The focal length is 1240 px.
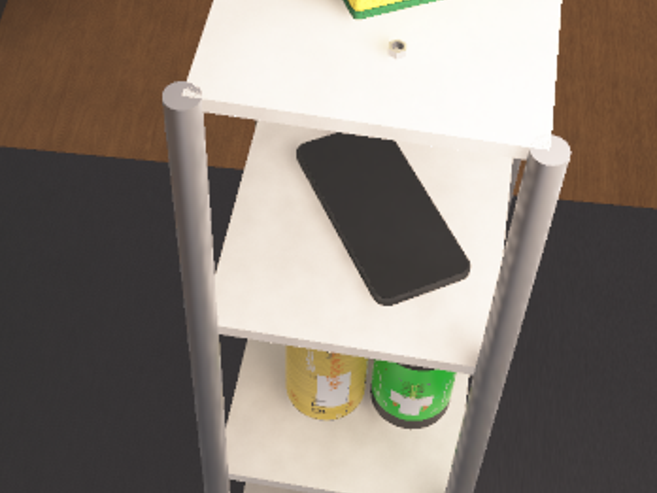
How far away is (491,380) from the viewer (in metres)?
0.794

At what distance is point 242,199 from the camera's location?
87.9 centimetres

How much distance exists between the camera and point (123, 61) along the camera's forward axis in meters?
2.846

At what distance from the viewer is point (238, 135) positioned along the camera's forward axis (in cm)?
272.5

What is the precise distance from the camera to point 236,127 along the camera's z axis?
2.738 metres

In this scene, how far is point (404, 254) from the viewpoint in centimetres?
84.5

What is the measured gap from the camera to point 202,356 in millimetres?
831

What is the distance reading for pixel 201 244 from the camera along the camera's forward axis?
73.0cm
